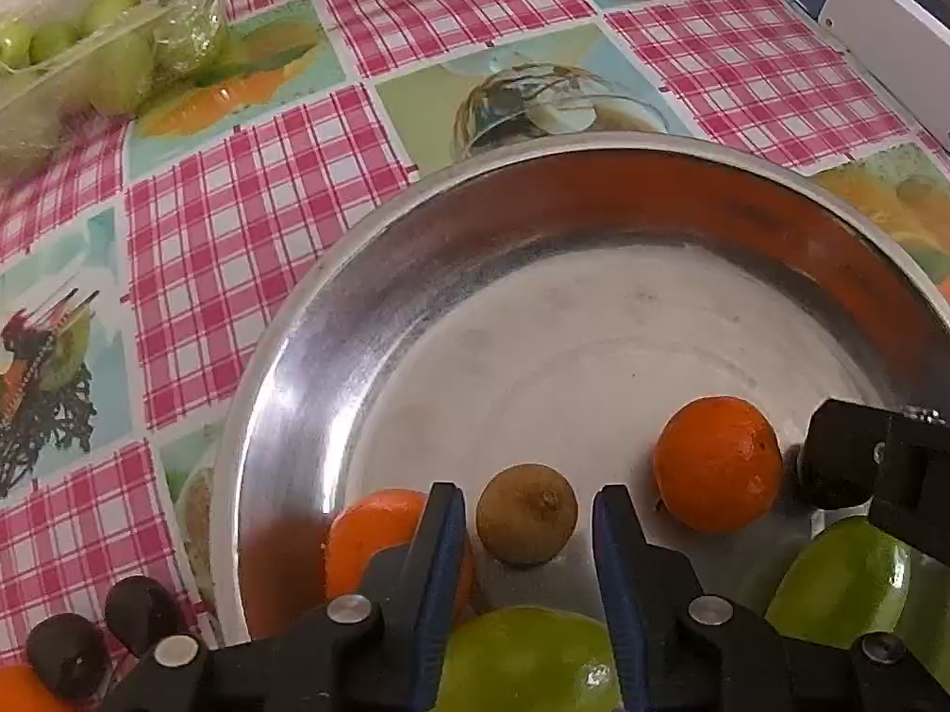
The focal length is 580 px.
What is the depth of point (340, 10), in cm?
28.0
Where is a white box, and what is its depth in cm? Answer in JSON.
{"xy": [918, 59], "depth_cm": 23.0}
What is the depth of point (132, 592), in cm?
13.2
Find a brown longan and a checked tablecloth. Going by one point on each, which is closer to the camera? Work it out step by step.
Brown longan: pixel (527, 514), depth ≈ 14.2 cm
Checked tablecloth: pixel (228, 210), depth ≈ 21.2 cm
Comparison: 14.2 < 21.2
Closer: brown longan
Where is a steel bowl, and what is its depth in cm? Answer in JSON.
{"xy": [701, 174], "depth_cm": 18.5}
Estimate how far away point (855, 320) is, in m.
0.180
